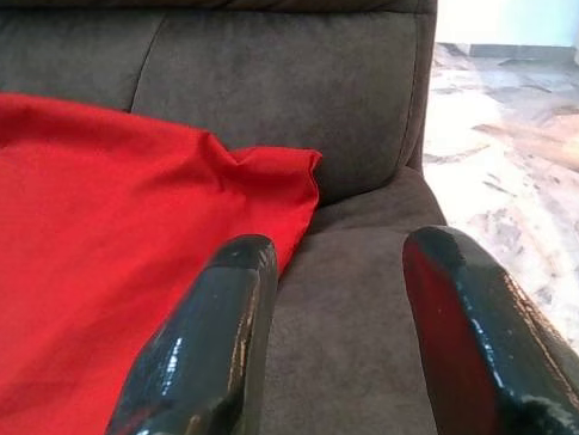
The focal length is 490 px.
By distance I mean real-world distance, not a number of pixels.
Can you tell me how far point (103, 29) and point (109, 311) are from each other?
0.310 metres

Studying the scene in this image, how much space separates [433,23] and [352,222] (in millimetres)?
224

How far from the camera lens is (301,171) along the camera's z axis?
449 millimetres

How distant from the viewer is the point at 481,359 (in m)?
0.062

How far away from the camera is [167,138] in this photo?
18.04 inches

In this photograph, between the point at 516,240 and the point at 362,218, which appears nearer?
the point at 362,218

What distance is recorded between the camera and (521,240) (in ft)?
4.339

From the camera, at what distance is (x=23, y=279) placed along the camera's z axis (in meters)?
0.374

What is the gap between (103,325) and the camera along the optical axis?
0.339m

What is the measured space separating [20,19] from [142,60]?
0.488 ft

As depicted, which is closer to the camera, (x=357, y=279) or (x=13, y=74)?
(x=357, y=279)

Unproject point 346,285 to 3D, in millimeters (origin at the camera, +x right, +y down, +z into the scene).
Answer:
(47, 54, 393)

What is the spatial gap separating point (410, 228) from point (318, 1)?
234 mm

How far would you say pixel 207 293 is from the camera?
0.229 feet

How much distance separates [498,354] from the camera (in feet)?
0.198

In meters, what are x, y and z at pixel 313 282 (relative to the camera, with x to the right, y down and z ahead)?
(0.020, 0.053, 0.399)

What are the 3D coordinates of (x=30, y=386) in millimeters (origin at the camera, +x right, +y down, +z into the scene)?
(-161, 105, 307)

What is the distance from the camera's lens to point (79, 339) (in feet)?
1.081

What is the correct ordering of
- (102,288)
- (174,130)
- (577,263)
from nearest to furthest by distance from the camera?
(102,288) → (174,130) → (577,263)

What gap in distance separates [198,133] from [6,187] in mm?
185

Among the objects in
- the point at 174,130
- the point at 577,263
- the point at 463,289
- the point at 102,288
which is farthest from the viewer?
the point at 577,263

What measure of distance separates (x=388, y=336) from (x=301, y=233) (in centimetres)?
13.0
